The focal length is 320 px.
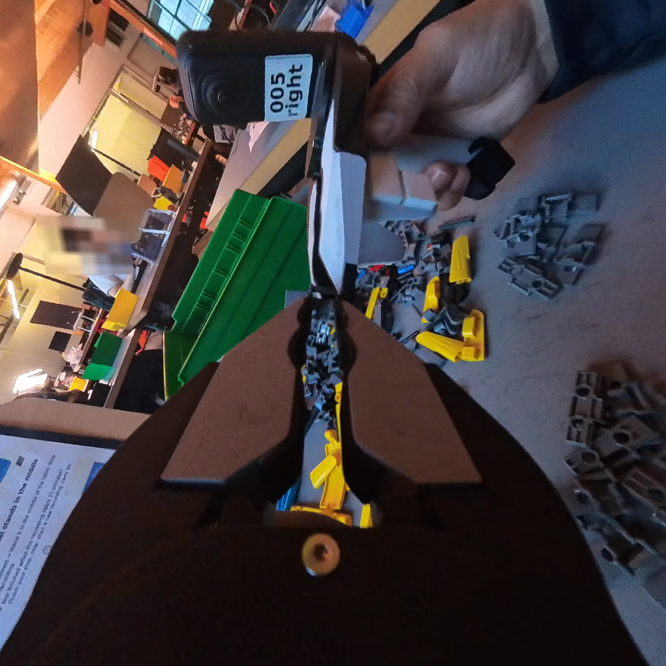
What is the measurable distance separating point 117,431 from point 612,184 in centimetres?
47.5

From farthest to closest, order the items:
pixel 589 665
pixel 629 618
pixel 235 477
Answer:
1. pixel 629 618
2. pixel 235 477
3. pixel 589 665

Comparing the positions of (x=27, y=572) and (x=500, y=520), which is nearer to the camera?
(x=500, y=520)

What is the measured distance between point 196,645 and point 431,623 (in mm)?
31

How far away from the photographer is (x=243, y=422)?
7.6cm

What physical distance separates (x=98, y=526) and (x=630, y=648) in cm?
8.4

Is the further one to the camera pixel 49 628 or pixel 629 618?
pixel 629 618

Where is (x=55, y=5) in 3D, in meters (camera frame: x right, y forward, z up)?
(-3.973, 4.431, 4.673)

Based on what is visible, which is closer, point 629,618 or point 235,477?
point 235,477

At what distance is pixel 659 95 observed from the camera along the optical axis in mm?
192

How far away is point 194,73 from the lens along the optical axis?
17.6cm

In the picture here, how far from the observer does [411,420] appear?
78 millimetres

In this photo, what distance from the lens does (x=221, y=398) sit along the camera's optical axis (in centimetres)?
8.2

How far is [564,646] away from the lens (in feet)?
0.138

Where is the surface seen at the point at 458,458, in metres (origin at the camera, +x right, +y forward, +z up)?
(0.027, 0.069, -0.027)

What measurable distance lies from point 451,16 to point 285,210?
22.8 cm

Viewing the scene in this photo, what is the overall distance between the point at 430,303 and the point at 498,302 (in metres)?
0.050

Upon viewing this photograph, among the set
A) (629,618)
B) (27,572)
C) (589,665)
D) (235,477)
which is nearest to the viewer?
(589,665)

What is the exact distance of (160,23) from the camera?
15.415 feet

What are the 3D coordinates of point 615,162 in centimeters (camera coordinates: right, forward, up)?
(17.0, 19.7, 10.3)

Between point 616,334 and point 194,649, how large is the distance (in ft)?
0.692

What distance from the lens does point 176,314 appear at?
1.800 ft

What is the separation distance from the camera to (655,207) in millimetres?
175
